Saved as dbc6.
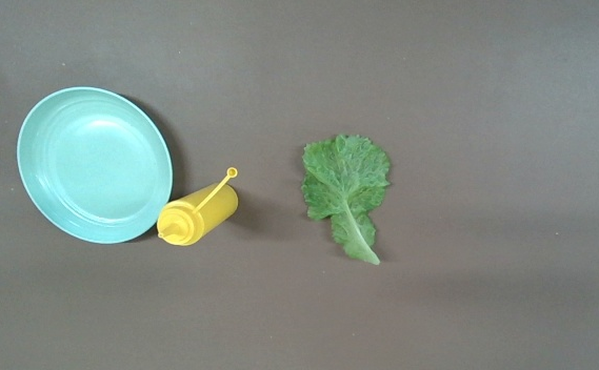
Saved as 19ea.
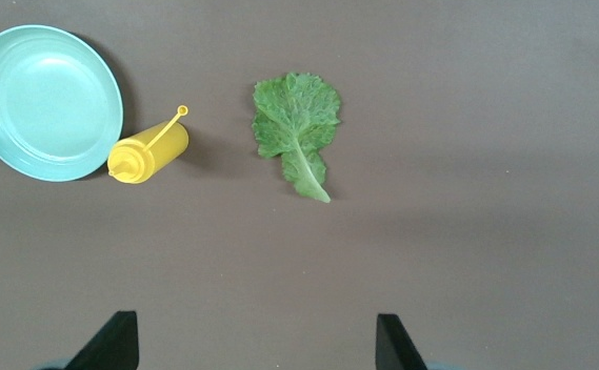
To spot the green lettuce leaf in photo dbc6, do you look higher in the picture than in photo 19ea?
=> No.
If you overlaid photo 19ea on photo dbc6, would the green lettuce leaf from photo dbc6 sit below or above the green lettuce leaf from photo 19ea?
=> Below.
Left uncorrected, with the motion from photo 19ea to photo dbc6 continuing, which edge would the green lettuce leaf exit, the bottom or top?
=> Bottom.
